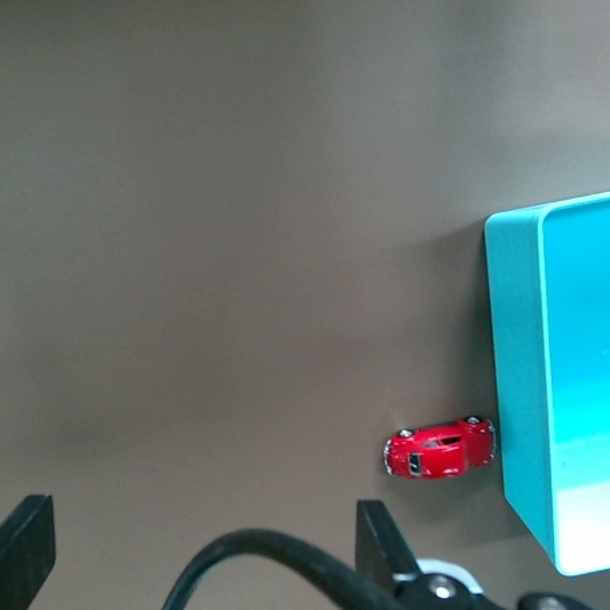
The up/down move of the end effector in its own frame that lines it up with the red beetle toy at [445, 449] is 6.3 centimetres down.
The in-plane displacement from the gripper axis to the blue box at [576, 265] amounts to 27.2 centimetres right and 7.6 centimetres up.
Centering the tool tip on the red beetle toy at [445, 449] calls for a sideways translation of 16.6 centimetres right.
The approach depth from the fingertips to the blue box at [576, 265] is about 24.1 centimetres.
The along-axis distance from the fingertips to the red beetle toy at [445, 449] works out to 21.7 centimetres.
